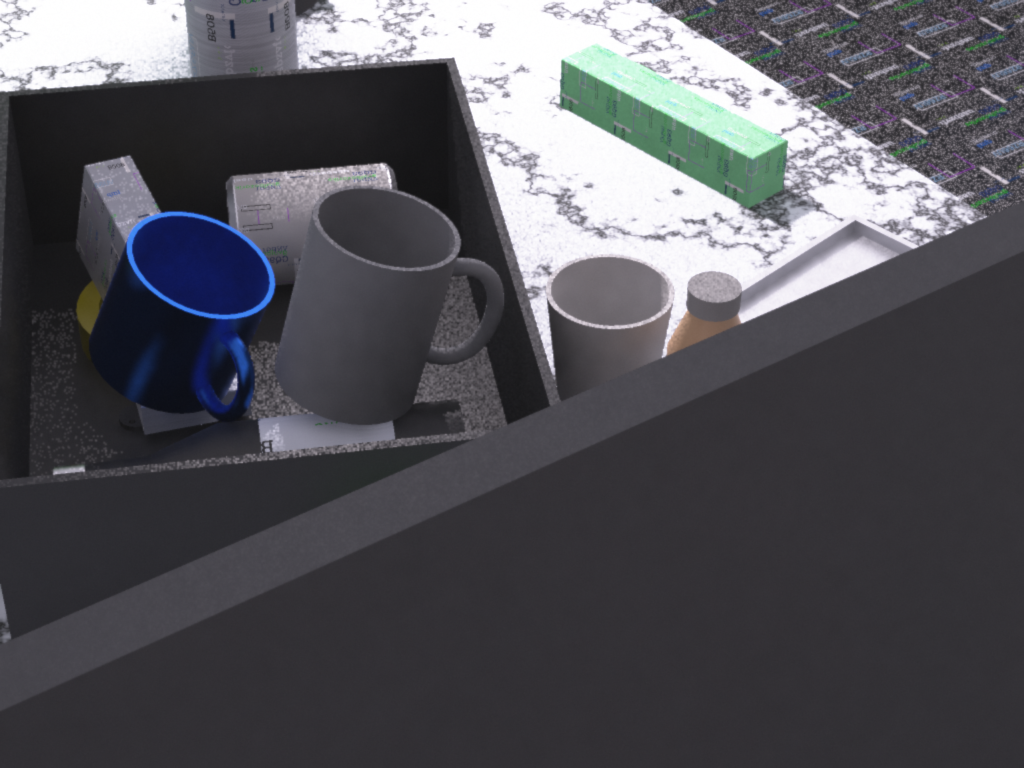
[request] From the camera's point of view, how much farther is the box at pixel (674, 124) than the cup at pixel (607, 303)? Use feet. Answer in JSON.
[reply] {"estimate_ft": 0.8}
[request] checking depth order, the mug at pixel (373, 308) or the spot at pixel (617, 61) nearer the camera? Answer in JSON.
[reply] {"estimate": "mug at pixel (373, 308)"}
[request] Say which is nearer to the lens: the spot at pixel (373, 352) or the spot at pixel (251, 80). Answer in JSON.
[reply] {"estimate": "spot at pixel (373, 352)"}
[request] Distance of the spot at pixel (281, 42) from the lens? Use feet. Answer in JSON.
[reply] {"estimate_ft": 4.6}
